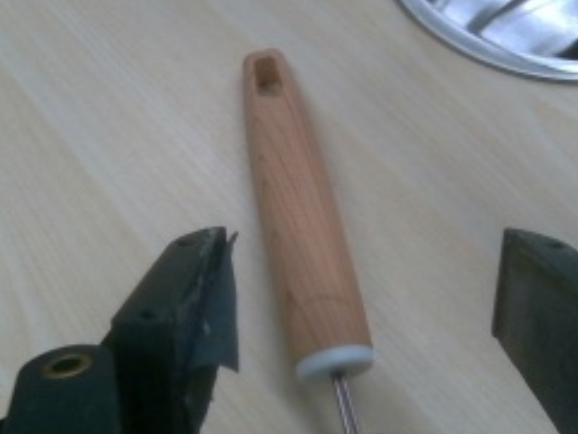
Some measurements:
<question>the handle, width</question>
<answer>around 22 mm</answer>
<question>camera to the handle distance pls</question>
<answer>around 146 mm</answer>
